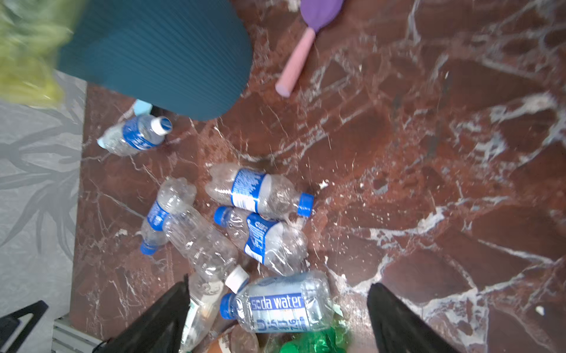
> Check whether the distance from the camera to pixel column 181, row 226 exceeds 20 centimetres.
yes
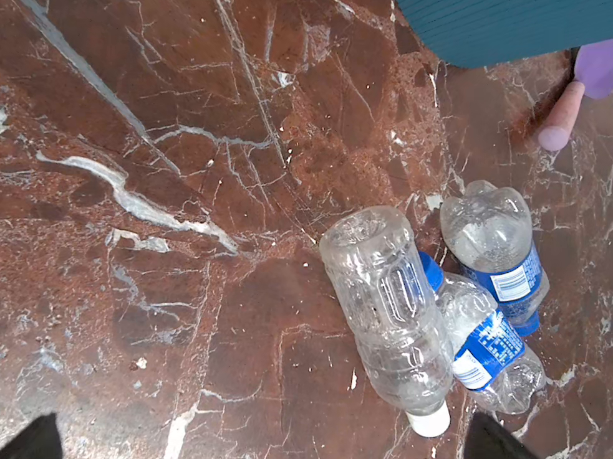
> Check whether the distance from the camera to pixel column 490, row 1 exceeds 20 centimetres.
yes
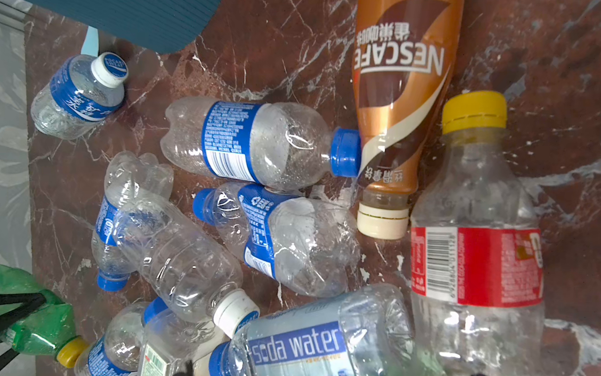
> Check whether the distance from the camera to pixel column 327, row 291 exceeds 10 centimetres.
yes
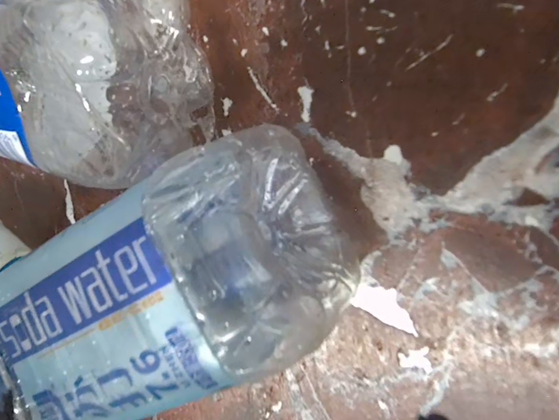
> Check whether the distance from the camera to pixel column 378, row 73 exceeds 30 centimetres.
no
